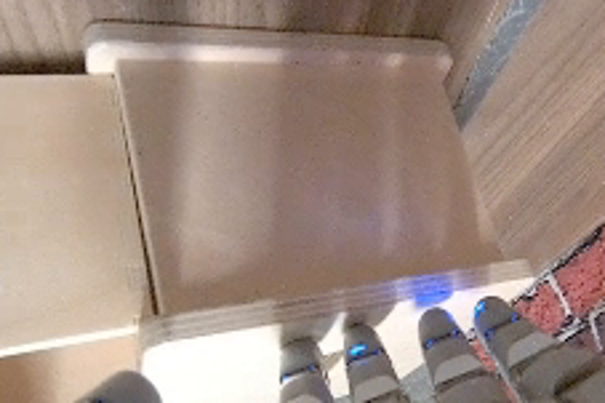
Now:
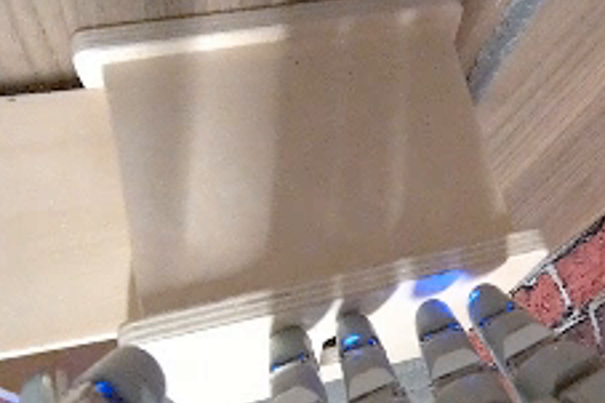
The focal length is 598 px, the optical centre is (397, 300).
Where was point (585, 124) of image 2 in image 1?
[578, 136]
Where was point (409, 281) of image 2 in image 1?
[408, 299]
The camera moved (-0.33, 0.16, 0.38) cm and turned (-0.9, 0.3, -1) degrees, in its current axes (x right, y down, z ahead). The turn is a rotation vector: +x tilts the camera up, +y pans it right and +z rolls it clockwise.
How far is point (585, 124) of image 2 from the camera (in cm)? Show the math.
In image 1: (578, 136)
Lens distortion: small, but non-square pixels can throw off triangulation
Depth by eye ≈ 39.9 cm
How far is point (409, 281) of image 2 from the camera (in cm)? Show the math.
In image 1: (408, 299)
Lens distortion: small
Corrected for the turn = (408, 299) rotated by (0.9, -0.3, 1) degrees = (405, 290)
Disparity in y = 290 − 281 = 9 px, too small to triangulate
Depth by eye ≈ 17.6 cm
